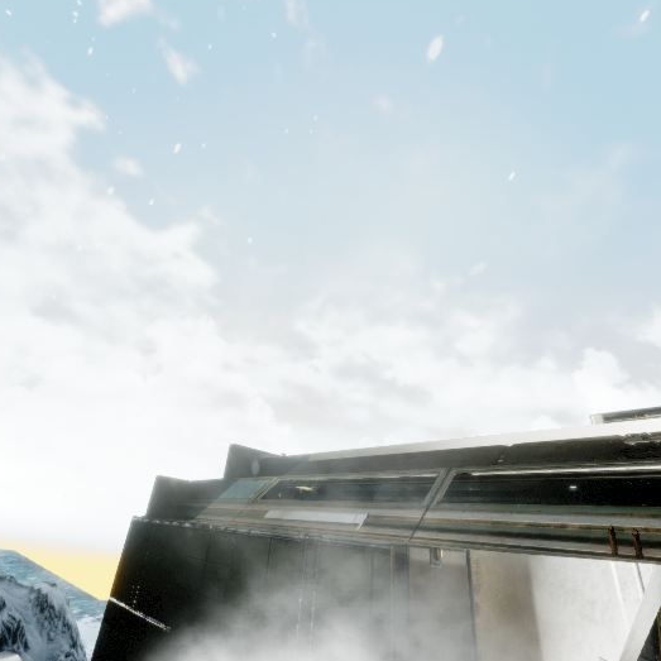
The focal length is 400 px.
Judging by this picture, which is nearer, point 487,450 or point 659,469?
point 659,469

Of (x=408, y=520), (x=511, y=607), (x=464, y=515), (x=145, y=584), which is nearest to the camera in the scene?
(x=511, y=607)

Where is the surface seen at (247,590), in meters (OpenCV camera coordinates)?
(-1.13, 3.46, 5.52)

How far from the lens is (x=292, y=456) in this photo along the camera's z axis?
10.7 meters

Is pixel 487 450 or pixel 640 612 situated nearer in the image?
pixel 640 612

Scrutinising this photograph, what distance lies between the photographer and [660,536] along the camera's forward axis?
3.27 metres

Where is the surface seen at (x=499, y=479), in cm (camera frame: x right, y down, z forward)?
(223, 200, 567)

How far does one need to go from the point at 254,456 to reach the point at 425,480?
638 cm

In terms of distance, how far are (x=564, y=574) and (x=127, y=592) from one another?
8220mm

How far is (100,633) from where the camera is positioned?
26.3 ft

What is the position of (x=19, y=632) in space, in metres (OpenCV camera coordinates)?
(-7.75, 7.51, 10.04)

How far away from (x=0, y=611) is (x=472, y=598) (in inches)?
470

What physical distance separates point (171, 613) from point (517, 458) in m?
5.89

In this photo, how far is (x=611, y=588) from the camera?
8.35ft

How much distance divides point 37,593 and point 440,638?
1413 centimetres

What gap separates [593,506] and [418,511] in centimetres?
176

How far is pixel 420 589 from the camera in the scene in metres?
4.15

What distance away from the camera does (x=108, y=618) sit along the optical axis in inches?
316

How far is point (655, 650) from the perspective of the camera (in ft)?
9.72

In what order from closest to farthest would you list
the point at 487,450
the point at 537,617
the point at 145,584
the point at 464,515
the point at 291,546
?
the point at 537,617, the point at 464,515, the point at 291,546, the point at 487,450, the point at 145,584

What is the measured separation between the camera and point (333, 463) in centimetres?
906

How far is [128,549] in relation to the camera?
855 cm
